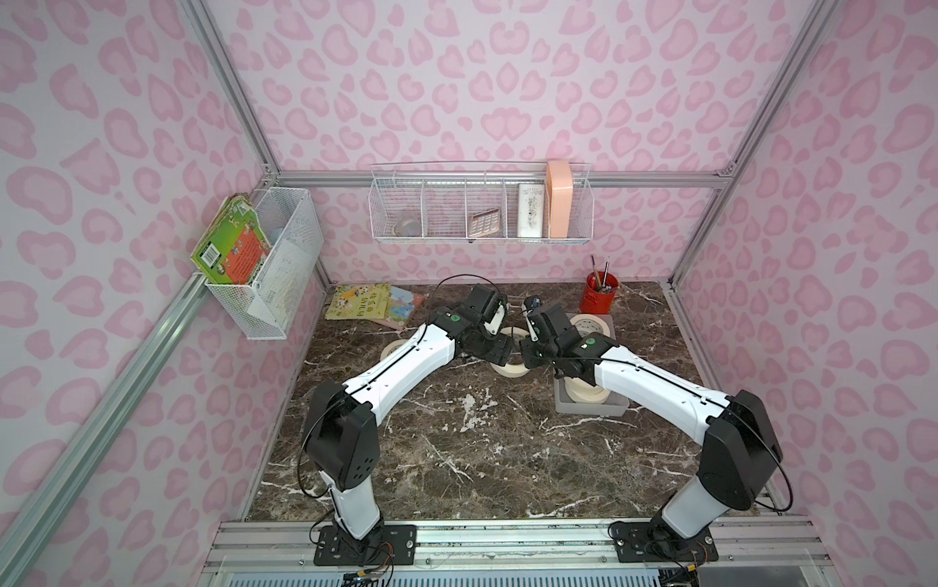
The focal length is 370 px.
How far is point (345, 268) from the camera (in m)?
1.237
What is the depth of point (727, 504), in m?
0.474
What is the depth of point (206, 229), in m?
0.671
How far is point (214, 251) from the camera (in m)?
0.681
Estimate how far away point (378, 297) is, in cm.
118.5
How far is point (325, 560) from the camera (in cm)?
73.0
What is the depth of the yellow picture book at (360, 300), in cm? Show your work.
Actual span ≈ 20.2 cm
Edges: (330, 300), (391, 300)
Span in the image = 391 − 330 = 61 px
Distance = focal length × actual span / span in the image = 370 × 20.2 / 61 = 122.5 cm
